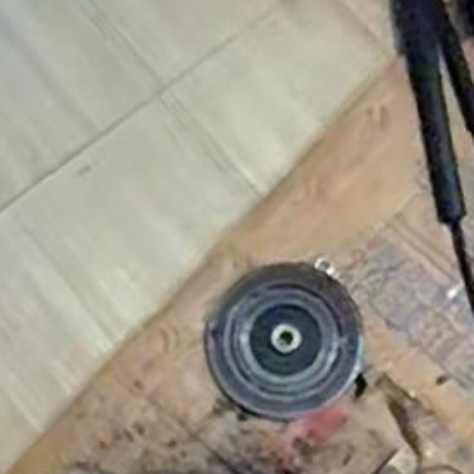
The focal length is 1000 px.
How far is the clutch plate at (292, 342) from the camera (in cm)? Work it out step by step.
Opposite edges: (203, 341), (363, 341)
True size ~ 11.0 cm
Size in the image = 363 - 203 = 160 px
Depth = focal length * true size / size in the image = 1000 * 11.0 / 160 = 68.8 cm
